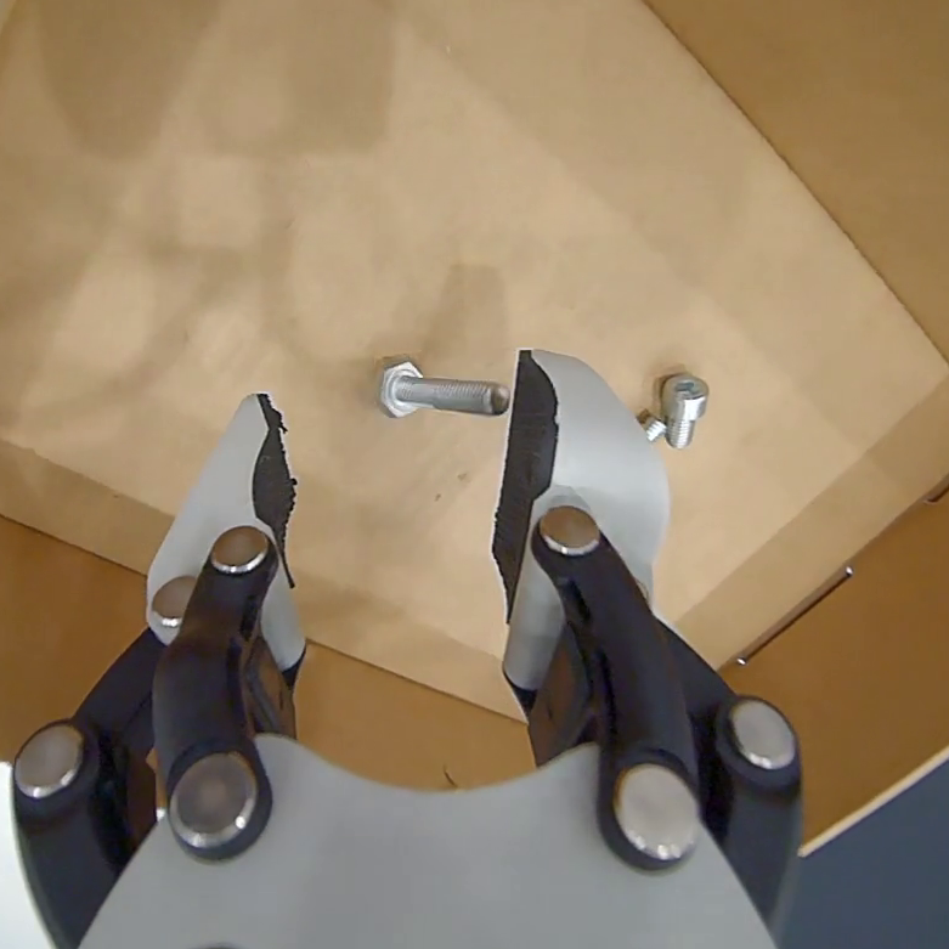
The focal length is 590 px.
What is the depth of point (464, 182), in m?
0.14
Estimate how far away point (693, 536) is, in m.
0.20
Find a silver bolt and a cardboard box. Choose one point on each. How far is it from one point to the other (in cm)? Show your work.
Silver bolt: pixel (684, 394), depth ≈ 16.7 cm
Cardboard box: pixel (101, 118), depth ≈ 12.3 cm
Gap in the image plane ≈ 15.4 cm
Depth gap = 16.7 − 12.3 = 4.4 cm
Distance = √(gap in the image plane² + depth gap²) = √(15.4² + 4.4²) = 16.0 cm
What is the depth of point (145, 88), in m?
0.12
